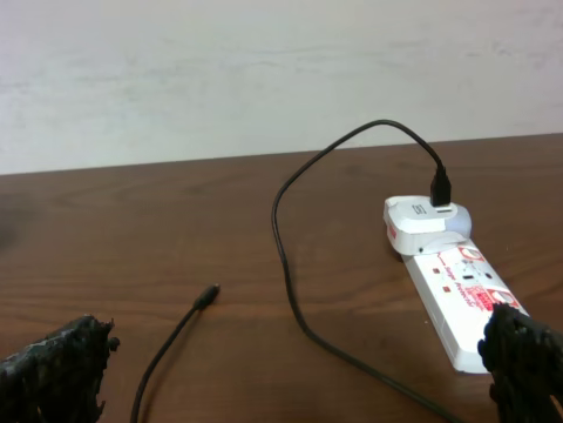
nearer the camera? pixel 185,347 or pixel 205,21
pixel 185,347
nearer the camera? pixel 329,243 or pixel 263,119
pixel 329,243
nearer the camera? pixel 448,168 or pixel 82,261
pixel 82,261
